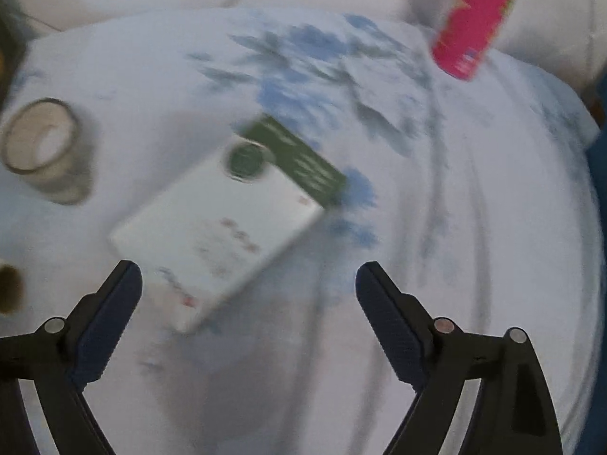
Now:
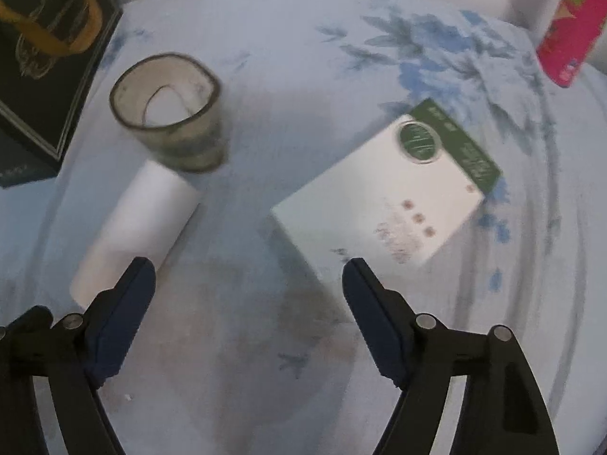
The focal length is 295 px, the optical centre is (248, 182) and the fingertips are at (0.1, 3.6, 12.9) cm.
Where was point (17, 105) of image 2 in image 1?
out of view
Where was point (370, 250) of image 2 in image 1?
[191, 269]
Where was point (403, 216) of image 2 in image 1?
[224, 234]
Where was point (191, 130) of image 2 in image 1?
[57, 169]
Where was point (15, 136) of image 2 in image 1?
out of view
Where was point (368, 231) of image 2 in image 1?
[188, 251]
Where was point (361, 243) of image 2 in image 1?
[182, 262]
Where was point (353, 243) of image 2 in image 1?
[175, 263]
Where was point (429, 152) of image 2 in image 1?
[257, 169]
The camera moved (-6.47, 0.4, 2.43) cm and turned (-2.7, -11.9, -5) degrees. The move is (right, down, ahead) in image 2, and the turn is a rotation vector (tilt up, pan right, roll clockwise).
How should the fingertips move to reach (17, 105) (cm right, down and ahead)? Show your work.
Same point in image 1: out of view, so can't triangulate
Depth by eye ≈ 18.7 cm
Right of the camera ≈ -19.7 cm
Down from the camera ≈ -6.5 cm
From the fingertips = (right, down, depth) - fingertips = (-19.7, -6.5, 18.7) - (0.1, 3.6, 12.9) = (-19.8, -10.1, 5.8) cm
If I closed now, would that point be between the fingertips? no
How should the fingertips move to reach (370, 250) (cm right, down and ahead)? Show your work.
Same point in image 1: (191, 269)
Lens distortion: too large to triangulate
Depth by eye ≈ 13.9 cm
Right of the camera ≈ 6.3 cm
Down from the camera ≈ 3.5 cm
From the fingertips = (right, down, depth) - fingertips = (6.3, 3.5, 13.9) - (0.1, 3.6, 12.9) = (6.2, -0.1, 1.0) cm
If I closed now, would that point be between the fingertips? no
